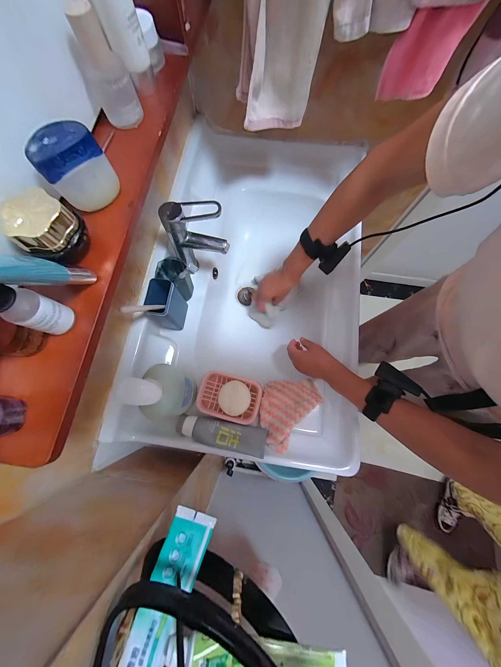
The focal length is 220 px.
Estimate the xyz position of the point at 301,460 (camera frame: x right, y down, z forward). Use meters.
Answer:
(0.095, 0.236, 0.408)

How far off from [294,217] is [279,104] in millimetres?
258

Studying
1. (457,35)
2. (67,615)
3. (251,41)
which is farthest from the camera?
(251,41)

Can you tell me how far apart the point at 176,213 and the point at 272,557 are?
2.889 ft

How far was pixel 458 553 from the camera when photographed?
910 mm

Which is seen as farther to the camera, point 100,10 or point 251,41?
point 251,41

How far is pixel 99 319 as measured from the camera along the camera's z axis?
220mm

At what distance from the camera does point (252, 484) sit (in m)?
0.86

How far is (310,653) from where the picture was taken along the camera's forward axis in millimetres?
213

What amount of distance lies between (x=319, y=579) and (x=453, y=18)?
111.6 centimetres

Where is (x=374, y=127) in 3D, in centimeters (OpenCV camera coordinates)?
(32.5, -54.0, 57.7)

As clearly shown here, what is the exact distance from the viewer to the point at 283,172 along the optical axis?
2.036 ft

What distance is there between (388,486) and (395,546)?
0.22m

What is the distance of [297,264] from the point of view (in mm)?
467

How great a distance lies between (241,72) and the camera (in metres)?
0.40

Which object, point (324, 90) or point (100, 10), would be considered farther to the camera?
point (324, 90)

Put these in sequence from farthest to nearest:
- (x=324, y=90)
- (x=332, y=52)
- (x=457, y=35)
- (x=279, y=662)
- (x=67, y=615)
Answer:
(x=324, y=90), (x=332, y=52), (x=457, y=35), (x=279, y=662), (x=67, y=615)

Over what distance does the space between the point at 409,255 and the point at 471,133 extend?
1.17 meters

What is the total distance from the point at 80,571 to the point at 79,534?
59 millimetres

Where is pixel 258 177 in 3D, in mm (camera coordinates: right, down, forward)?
(23, -448, 631)

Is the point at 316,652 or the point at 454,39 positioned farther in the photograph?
the point at 454,39

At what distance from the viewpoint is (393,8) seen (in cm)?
29.6

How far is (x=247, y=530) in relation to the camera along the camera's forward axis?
67.6 centimetres
